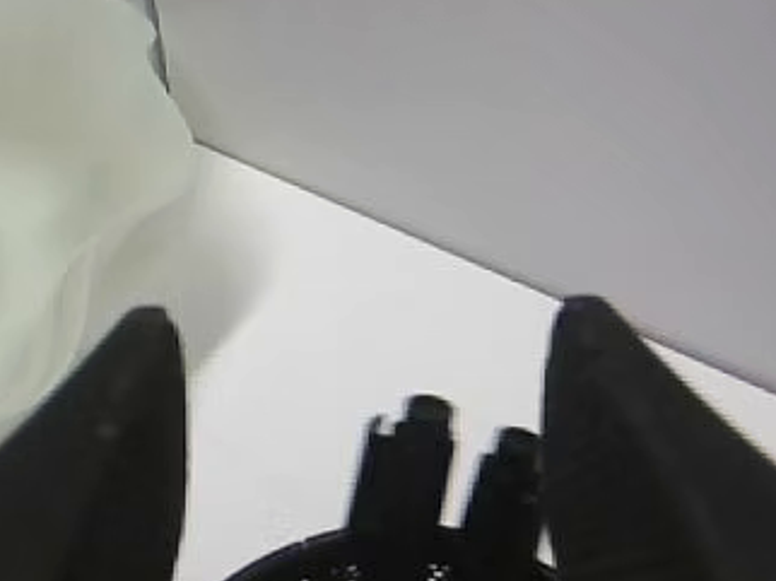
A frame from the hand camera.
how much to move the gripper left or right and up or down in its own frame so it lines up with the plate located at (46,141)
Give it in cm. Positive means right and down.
(-9.5, 7.4)
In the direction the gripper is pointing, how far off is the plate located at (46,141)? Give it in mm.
234
